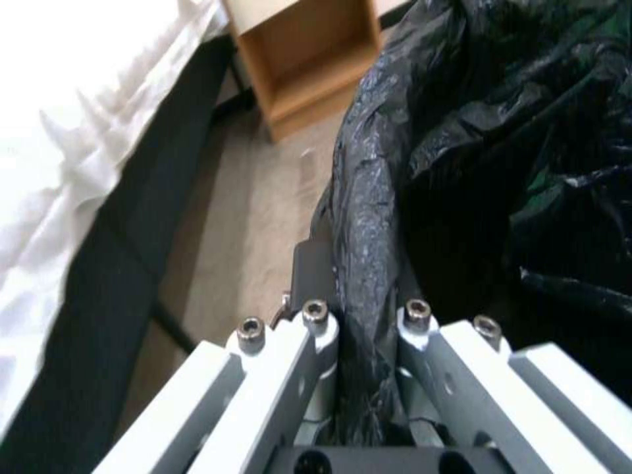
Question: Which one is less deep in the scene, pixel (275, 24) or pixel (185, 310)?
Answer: pixel (185, 310)

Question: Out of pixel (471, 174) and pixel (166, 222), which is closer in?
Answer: pixel (471, 174)

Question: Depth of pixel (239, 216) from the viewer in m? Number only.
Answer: 0.917

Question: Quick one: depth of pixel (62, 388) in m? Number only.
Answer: 0.326

